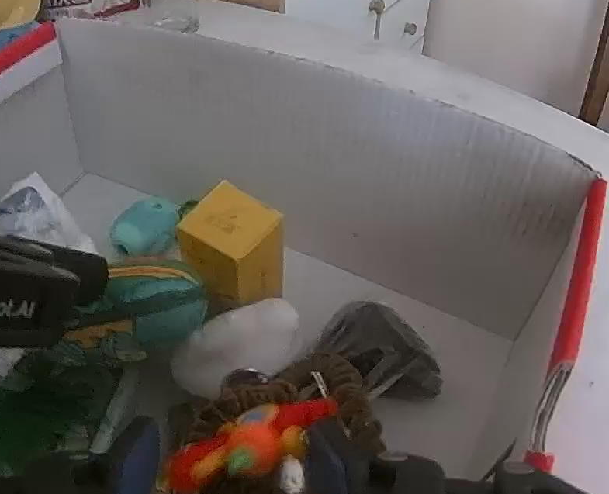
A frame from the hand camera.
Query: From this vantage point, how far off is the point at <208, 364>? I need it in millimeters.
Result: around 210 millimeters
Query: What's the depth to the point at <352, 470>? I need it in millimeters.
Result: around 98 millimeters
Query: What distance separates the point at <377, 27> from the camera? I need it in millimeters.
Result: around 825 millimeters
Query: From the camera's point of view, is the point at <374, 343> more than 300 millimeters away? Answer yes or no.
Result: no
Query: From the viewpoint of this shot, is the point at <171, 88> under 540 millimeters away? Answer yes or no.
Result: yes
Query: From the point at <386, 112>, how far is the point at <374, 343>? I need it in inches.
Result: around 3.6 inches
